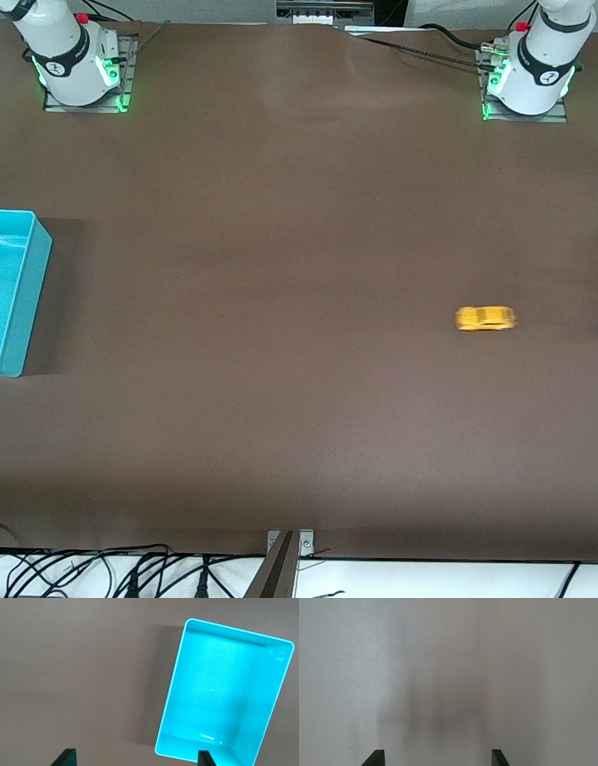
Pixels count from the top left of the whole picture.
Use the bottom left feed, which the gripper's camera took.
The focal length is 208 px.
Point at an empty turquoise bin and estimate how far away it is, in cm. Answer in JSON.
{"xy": [215, 689], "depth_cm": 56.1}
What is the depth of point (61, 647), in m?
0.55
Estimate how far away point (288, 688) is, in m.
0.56
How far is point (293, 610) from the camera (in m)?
0.52
